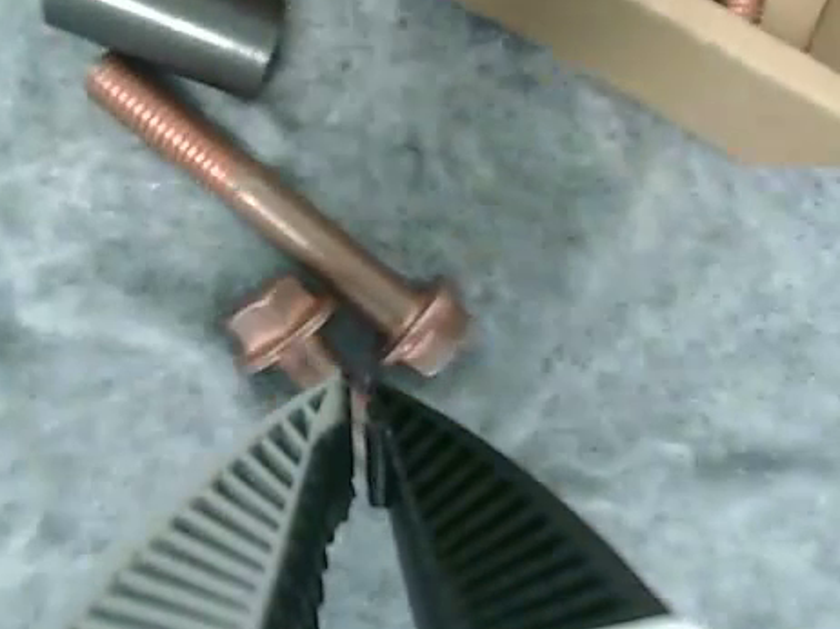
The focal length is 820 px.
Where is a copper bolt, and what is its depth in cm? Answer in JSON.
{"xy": [282, 326], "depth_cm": 13.7}
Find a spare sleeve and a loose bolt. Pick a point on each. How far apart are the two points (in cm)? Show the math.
Spare sleeve: at (162, 4), depth ~ 12.6 cm
Loose bolt: at (264, 208), depth ~ 13.7 cm
Offset across the image ~ 3.2 cm
Depth offset = 13.7 - 12.6 = 1.1 cm
Total distance = sqrt(offset across the image**2 + depth offset**2) = sqrt(3.2**2 + 1.1**2) = 3.4 cm
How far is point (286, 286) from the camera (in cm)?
13.7
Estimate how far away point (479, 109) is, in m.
0.143
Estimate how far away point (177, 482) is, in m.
0.143
